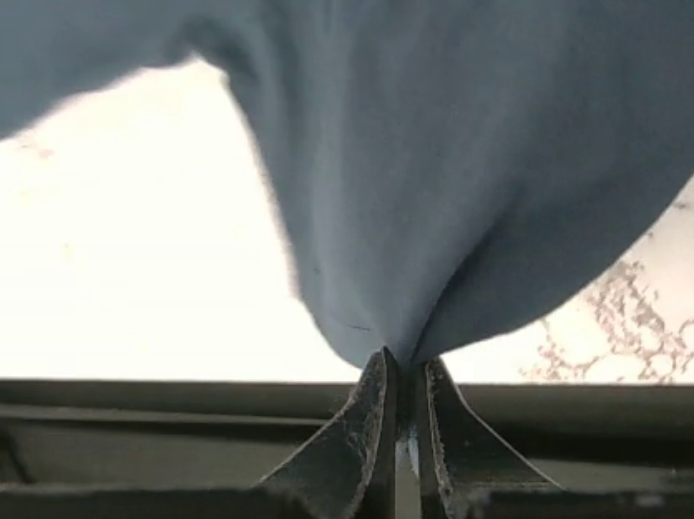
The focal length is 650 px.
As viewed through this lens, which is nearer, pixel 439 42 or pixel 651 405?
pixel 439 42

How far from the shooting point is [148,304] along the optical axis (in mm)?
340

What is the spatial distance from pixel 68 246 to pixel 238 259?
0.348ft

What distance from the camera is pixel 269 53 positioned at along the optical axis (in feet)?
0.808

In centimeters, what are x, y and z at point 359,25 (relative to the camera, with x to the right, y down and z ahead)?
(0.4, -7.8, 21.8)

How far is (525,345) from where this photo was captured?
9.80 inches

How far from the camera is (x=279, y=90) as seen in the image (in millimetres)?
249

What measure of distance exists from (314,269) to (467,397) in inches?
3.33

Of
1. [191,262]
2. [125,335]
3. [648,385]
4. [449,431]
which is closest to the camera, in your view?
[449,431]

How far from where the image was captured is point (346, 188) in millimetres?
234

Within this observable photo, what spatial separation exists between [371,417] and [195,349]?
25.1 centimetres

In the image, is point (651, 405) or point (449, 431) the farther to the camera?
point (651, 405)

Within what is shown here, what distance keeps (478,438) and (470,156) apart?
13.1 centimetres

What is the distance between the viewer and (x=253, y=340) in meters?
0.317

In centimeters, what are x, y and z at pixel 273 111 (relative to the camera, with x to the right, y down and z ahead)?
(-2.8, -5.7, 25.5)

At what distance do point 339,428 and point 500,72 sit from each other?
5.49 inches

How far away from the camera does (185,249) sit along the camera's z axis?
312 mm

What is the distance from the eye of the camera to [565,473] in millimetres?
262

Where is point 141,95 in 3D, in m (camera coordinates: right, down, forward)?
(-0.086, -0.069, 0.285)

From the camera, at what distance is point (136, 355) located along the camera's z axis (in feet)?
1.189

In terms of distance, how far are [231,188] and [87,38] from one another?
8.4cm

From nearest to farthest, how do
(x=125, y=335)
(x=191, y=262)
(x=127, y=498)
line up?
(x=127, y=498) < (x=191, y=262) < (x=125, y=335)

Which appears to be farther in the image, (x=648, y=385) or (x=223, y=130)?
(x=223, y=130)
